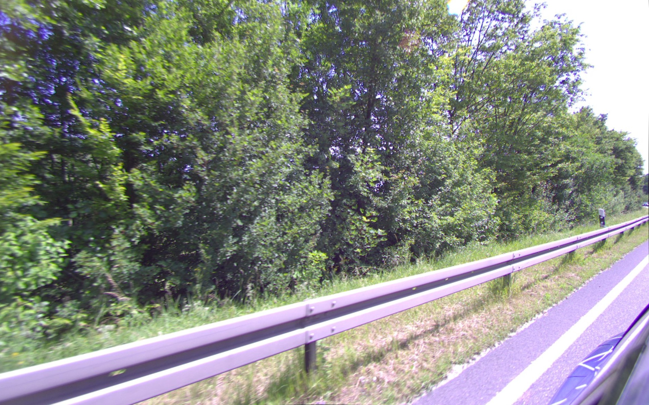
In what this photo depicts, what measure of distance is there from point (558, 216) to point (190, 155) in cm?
1911

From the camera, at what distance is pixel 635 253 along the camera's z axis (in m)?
9.83

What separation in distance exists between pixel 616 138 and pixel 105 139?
135 ft

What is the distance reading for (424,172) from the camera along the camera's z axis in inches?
357

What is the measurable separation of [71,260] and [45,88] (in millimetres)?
3042

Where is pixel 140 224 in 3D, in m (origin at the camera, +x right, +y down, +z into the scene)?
(-2.36, 0.33, 4.42)

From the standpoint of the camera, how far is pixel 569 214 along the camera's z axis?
61.8 feet

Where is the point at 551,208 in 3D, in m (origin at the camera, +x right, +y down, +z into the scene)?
(12.50, 0.53, 18.10)

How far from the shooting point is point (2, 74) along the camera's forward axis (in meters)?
3.95

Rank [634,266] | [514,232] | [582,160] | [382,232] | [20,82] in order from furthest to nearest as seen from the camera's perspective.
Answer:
1. [582,160]
2. [514,232]
3. [634,266]
4. [382,232]
5. [20,82]

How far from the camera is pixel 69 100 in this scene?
4.96 m

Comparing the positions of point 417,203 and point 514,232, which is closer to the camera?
point 417,203

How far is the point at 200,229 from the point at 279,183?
1.97 metres

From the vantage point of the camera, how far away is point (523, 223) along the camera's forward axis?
1536 centimetres

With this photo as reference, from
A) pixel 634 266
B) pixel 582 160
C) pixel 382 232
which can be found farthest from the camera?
pixel 582 160

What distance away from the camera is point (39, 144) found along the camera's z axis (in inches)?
195

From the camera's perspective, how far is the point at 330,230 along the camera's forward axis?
7.37m

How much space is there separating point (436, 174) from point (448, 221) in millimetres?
2986

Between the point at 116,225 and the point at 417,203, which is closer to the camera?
the point at 116,225

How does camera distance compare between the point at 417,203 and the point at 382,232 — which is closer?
the point at 382,232

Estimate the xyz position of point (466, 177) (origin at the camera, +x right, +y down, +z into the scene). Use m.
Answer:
(4.44, -0.63, 10.17)

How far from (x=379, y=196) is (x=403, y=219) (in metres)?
0.90

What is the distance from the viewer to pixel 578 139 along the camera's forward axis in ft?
73.0
